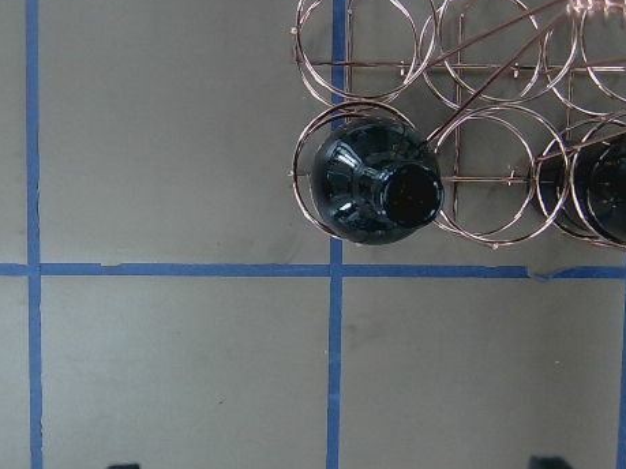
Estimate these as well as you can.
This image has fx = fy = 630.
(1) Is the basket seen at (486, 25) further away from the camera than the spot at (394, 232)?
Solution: yep
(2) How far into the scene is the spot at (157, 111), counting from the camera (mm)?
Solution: ~499 mm
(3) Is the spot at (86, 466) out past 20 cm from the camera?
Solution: yep
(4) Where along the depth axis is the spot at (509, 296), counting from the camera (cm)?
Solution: ~51.7 cm
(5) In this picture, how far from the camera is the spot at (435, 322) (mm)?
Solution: ~516 mm
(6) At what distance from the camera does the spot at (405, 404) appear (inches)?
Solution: ~20.4 in
